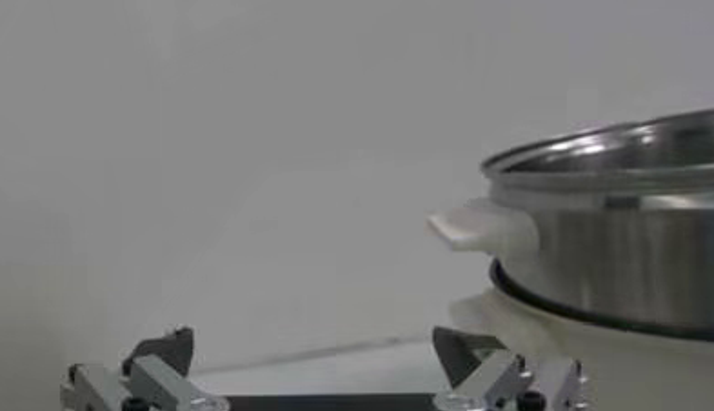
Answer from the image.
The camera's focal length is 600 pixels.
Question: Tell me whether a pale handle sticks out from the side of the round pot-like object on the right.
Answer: Yes, it does.

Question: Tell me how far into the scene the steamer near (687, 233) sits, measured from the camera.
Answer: 10.1 inches

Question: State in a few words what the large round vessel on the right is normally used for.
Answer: Cooking or steaming food

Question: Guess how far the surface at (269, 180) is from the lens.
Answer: 26.3 inches

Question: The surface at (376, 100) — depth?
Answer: 26.1 inches

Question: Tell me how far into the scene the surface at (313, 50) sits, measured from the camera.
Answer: 25.6 inches

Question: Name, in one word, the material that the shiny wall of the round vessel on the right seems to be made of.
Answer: Metal

